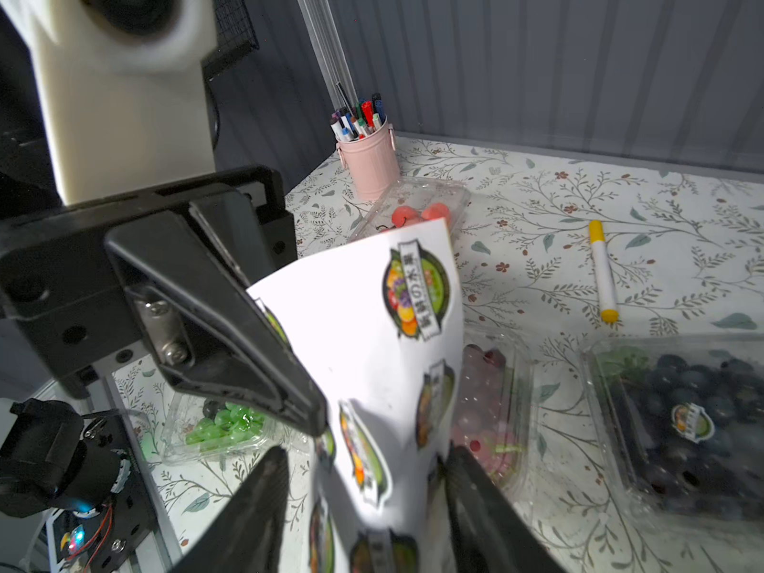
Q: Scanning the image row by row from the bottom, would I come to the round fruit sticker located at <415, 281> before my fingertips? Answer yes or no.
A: no
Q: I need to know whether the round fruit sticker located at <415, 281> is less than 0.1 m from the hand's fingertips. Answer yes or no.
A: yes
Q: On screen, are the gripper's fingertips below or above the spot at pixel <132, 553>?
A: above
